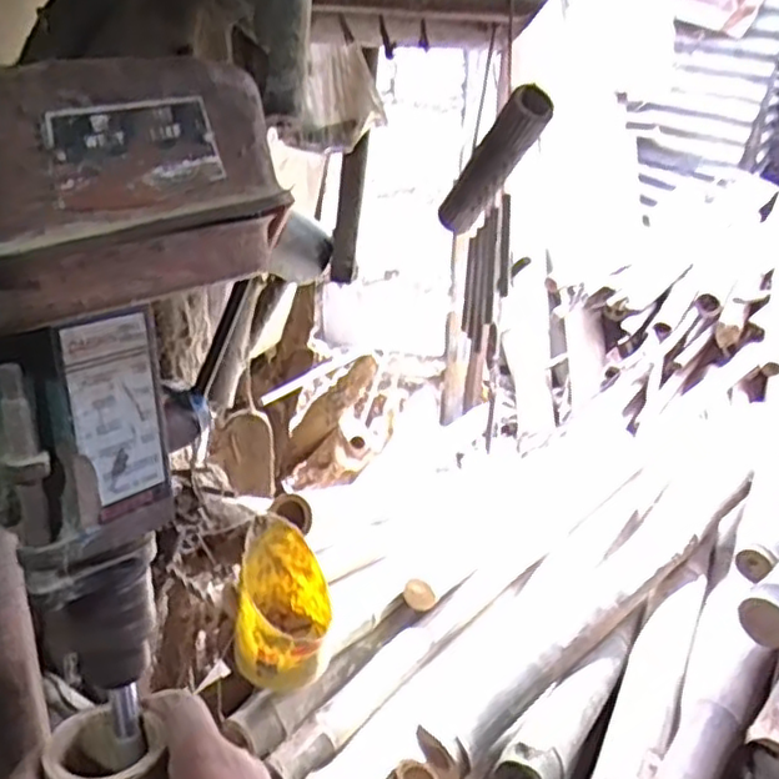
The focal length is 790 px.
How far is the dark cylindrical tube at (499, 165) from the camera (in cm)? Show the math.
Edge pixels: (542, 89), (449, 232)
Actual span ≈ 16.2 cm
Apparent span = √((542 − 449)² + (232 − 89)²) = 171 px
Depth = focal length × actual span / apparent span = 790 × 16.2 / 171 = 74.8 cm
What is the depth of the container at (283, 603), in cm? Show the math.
Edge pixels: (292, 523), (273, 691)
Actual span ≈ 16.6 cm
Apparent span = √((292 − 273)² + (691 − 523)²) = 169 px
Depth = focal length × actual span / apparent span = 790 × 16.6 / 169 = 77.6 cm
